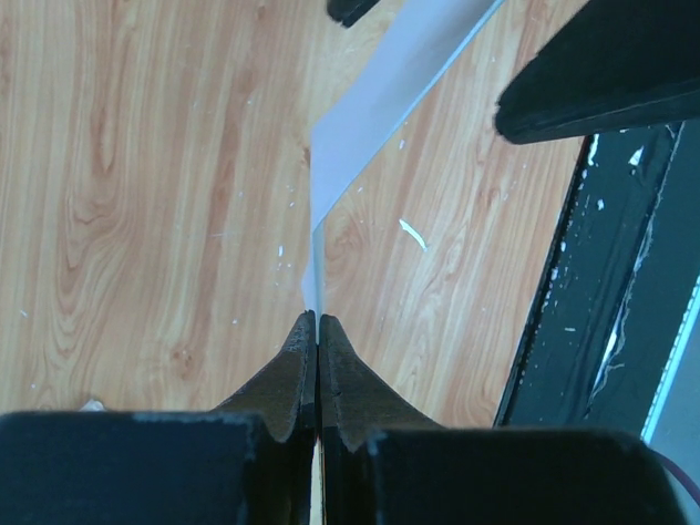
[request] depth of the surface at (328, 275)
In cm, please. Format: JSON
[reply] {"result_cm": 38.8}
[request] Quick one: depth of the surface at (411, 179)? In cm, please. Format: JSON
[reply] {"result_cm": 37.7}
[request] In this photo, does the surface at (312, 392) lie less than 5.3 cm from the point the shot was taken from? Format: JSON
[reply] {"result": false}
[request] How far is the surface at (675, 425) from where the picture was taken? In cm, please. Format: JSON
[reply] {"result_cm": 43.1}
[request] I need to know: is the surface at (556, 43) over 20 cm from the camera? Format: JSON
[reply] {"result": false}
